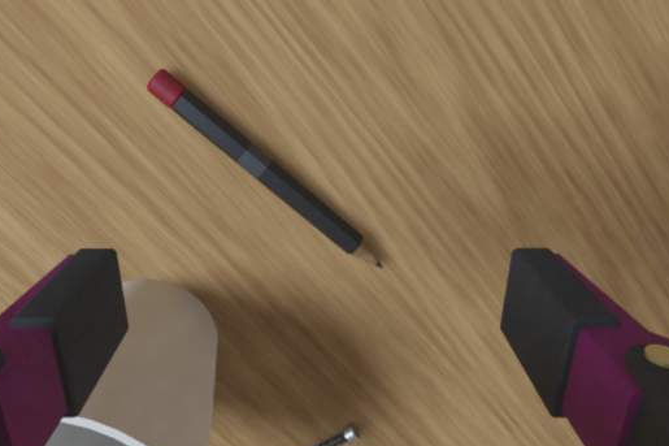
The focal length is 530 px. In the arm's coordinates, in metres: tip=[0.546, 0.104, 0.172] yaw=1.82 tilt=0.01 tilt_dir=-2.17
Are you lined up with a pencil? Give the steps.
Pencil: at (259, 164)
Going straight down, the gripper lands at: (315, 151)
Gap right in the picture ≈ -0.023 m
Gap up in the picture ≈ -0.004 m
Picture right, in the arm's axes = (cos(yaw), sin(yaw)) = (cos(1.82), sin(1.82)) = (-0.247, 0.969)
Picture up, in the arm's axes = (-sin(yaw), cos(yaw)) = (-0.969, -0.247)
Move = gap right · picture right + gap up · picture up = -0.023 · (-0.247, 0.969) + (-0.004) · (-0.969, -0.247) = (0.010, -0.021) m
Target = tip + move = (0.546, 0.104) + (0.010, -0.021) = (0.556, 0.083) m
Distance to move = √(0.010² + (-0.021)²) = 0.023 m
Lined up (within 0.02 m)? 0.023 ≥ 0.02, so no
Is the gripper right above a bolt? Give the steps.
Bolt: at (328, 445)
Going straight down, the gripper lands at: (315, 151)
Gap right in the picture ≈ 0.006 m
Gap up in the picture ≈ -0.151 m
Picture right, in the arm's axes = (cos(yaw), sin(yaw)) = (cos(1.82), sin(1.82)) = (-0.247, 0.969)
Picture up, in the arm's axes = (-sin(yaw), cos(yaw)) = (-0.969, -0.247)
Move = gap right · picture right + gap up · picture up = 0.006 · (-0.247, 0.969) + (-0.151) · (-0.969, -0.247) = (0.145, 0.043) m
Target = tip + move = (0.546, 0.104) + (0.145, 0.043) = (0.691, 0.147) m
Distance to move = √(0.145² + 0.043²) = 0.151 m
Lined up (within 0.02 m)? 0.151 ≥ 0.02, so no
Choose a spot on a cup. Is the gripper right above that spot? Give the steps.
Cup: at (147, 390)
Going straight down, the gripper lands at: (315, 151)
Gap right in the picture ≈ -0.053 m
Gap up in the picture ≈ -0.057 m
Picture right, in the arm's axes = (cos(yaw), sin(yaw)) = (cos(1.82), sin(1.82)) = (-0.247, 0.969)
Picture up, in the arm's axes = (-sin(yaw), cos(yaw)) = (-0.969, -0.247)
Move = gap right · picture right + gap up · picture up = -0.053 · (-0.247, 0.969) + (-0.057) · (-0.969, -0.247) = (0.068, -0.037) m
Target = tip + move = (0.546, 0.104) + (0.068, -0.037) = (0.614, 0.067) m
Distance to move = √(0.068² + (-0.037)²) = 0.077 m
Lined up (within 0.02 m)? 0.077 ≥ 0.02, so no
